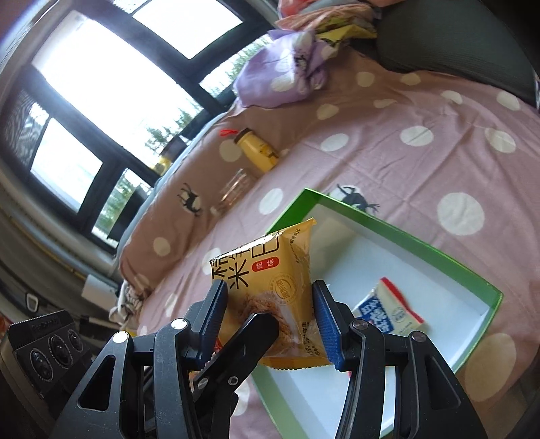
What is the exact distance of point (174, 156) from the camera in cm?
120.8

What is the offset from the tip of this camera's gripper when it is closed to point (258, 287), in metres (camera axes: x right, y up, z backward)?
(-0.007, 0.006, 0.020)

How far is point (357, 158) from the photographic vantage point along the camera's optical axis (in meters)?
0.35

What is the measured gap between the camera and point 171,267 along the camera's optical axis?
0.69m

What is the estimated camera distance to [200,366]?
0.06 metres

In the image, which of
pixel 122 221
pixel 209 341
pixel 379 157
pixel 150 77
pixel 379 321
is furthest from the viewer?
pixel 122 221

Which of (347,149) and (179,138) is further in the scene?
(179,138)

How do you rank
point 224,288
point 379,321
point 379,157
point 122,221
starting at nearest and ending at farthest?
1. point 224,288
2. point 379,321
3. point 379,157
4. point 122,221

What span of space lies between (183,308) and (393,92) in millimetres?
790

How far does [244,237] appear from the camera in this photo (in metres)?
0.46

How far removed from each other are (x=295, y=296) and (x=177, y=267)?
24.23 inches

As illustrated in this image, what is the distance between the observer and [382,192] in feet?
0.91

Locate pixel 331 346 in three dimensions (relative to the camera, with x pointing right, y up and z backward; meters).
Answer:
(0.026, -0.048, -0.075)

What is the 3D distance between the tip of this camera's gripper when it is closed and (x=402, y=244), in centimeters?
13.9

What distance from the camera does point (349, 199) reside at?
0.31m

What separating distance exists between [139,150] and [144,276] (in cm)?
85.4

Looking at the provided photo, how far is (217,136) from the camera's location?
0.57 metres

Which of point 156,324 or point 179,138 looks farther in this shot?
point 179,138

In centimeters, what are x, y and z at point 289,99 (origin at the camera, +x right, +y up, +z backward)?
(5.5, 35.1, -47.6)

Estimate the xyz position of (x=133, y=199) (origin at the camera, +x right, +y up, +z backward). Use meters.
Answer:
(-0.922, 0.214, -1.195)

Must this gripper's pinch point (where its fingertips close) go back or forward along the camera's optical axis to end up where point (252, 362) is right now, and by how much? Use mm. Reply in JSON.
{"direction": "back", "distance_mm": 43}

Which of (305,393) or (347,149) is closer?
(305,393)

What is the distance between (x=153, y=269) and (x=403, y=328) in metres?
0.77

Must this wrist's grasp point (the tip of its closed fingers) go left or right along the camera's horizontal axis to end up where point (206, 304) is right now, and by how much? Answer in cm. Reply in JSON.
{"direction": "left", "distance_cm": 3.0}

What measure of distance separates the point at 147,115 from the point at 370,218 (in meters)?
1.37

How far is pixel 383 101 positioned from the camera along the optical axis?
1.288 ft

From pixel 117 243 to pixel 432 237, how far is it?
5.567ft
